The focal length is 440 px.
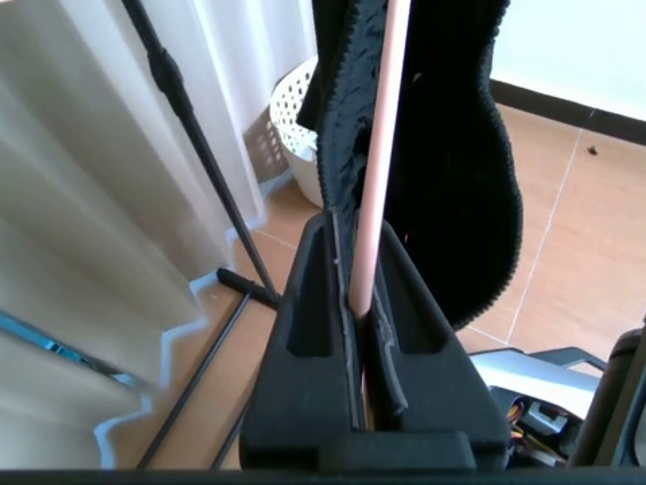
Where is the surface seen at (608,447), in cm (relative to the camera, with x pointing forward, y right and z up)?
(27.8, 18.1, -13.0)

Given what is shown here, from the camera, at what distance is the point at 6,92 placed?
578 millimetres

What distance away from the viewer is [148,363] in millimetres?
1119

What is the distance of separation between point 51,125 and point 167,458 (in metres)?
0.848

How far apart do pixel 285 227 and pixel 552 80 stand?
3.317ft

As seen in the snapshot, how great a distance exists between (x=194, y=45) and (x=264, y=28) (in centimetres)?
17.0

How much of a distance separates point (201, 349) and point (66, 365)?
1.344ft

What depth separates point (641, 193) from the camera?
4.375ft

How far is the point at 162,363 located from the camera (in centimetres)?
118.0

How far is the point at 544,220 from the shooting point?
1327mm

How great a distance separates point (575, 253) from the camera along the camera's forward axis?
1.257 meters

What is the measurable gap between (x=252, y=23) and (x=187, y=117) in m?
0.409

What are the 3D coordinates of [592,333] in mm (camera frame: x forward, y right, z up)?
(1134, 695, -235)

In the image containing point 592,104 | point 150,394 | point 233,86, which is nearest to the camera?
point 233,86

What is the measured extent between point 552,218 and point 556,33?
0.567 metres

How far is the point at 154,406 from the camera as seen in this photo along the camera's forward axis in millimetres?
1167

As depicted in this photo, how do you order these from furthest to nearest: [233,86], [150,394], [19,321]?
[150,394]
[233,86]
[19,321]

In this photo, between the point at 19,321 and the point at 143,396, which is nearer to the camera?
the point at 19,321

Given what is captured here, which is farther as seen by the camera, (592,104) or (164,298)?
(592,104)

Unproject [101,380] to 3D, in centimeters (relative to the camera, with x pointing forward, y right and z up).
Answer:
(99.4, -51.1, -31.8)

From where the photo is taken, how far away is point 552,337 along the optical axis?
3.750 ft

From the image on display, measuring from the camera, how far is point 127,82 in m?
0.743
